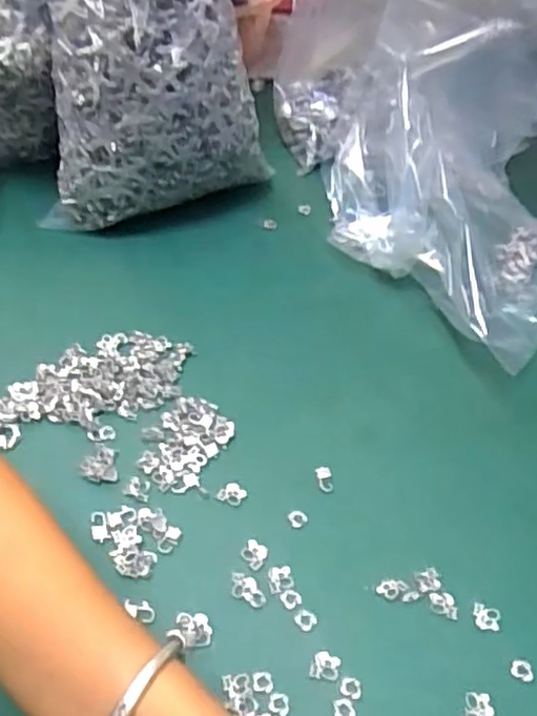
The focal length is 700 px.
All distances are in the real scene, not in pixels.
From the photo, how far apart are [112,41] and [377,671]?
1.336 feet

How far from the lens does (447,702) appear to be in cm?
34.8

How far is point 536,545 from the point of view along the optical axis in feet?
1.333

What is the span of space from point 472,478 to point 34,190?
41.5 centimetres

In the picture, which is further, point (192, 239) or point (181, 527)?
point (192, 239)

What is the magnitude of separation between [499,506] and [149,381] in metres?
0.227

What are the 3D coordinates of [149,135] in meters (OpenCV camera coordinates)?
(-0.084, -0.156, 0.496)

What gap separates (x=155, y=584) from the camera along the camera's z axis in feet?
1.214

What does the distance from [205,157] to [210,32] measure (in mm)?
85

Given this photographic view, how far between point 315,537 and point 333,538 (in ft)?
0.033

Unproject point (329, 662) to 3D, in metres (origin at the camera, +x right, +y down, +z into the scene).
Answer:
(0.030, 0.153, 0.351)

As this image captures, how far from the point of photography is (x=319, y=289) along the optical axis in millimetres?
550

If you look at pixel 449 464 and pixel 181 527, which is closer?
pixel 181 527

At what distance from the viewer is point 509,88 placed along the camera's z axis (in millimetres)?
676

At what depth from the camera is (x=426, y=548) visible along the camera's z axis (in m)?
0.400

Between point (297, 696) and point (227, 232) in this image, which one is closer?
point (297, 696)

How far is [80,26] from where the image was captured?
0.468 m

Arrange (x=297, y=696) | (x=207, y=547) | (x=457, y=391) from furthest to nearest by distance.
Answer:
(x=457, y=391) → (x=207, y=547) → (x=297, y=696)

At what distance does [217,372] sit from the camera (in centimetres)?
48.0

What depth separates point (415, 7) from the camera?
0.569 meters

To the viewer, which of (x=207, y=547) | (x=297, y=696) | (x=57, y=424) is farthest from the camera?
(x=57, y=424)

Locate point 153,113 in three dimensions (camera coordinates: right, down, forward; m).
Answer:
(-0.079, -0.167, 0.484)

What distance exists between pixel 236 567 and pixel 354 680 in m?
0.082
